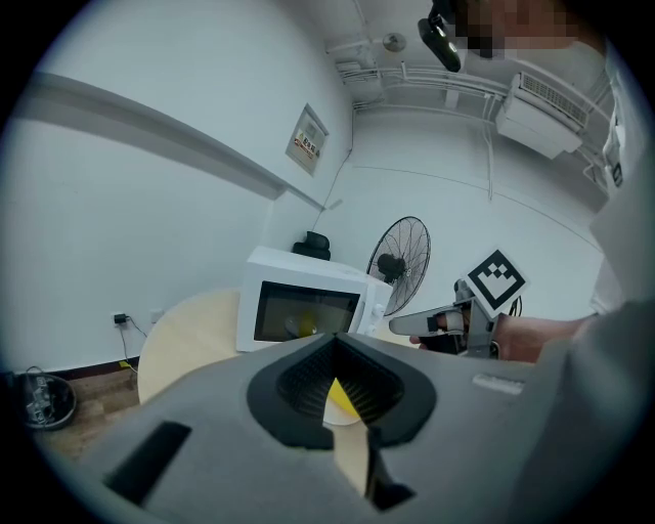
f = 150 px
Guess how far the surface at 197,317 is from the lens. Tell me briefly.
The surface at 197,317 sits 1.3 feet from the camera.
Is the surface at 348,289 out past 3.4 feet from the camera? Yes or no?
No.
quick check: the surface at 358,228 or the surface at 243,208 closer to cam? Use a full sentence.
Out of the surface at 358,228 and the surface at 243,208, closest to the camera is the surface at 243,208.
